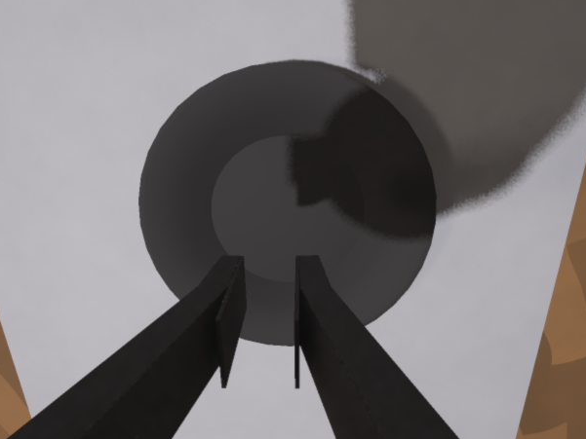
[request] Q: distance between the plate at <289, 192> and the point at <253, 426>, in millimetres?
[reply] About 169 millimetres
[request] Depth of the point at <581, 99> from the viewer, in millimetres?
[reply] About 173 millimetres
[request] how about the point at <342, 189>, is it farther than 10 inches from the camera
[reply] Nope
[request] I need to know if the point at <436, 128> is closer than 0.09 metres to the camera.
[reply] Nope
